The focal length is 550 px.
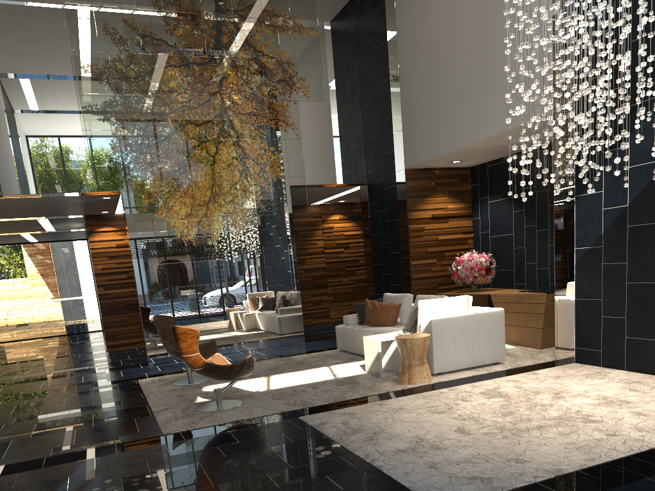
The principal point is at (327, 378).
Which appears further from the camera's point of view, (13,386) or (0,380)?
(0,380)

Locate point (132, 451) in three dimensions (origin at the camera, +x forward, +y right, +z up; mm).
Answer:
(4581, -1623, -613)

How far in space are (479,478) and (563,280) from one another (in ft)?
12.7

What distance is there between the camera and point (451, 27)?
24.4ft

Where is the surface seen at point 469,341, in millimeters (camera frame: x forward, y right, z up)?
(6434, 1653, 423)

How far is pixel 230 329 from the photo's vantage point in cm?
969

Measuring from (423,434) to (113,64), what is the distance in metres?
6.85

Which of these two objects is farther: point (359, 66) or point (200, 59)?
point (359, 66)

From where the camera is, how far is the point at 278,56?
331 inches

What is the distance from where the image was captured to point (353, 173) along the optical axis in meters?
10.1

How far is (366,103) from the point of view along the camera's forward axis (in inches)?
388

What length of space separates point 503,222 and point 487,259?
0.76m

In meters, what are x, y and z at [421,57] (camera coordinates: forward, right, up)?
(8.15, 1.38, 4.74)

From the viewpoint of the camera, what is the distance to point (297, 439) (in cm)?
450

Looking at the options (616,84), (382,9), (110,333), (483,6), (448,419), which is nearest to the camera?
(448,419)

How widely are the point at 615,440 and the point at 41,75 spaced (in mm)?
8927

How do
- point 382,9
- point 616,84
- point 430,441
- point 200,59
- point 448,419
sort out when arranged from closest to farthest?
point 430,441, point 448,419, point 616,84, point 200,59, point 382,9

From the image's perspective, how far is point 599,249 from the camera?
5836 millimetres

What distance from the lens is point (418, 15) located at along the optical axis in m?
8.05

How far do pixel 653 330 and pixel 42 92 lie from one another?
28.5 feet

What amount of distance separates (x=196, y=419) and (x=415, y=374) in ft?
7.80

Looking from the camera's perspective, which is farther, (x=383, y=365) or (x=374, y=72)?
(x=374, y=72)

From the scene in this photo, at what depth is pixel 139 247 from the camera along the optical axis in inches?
351
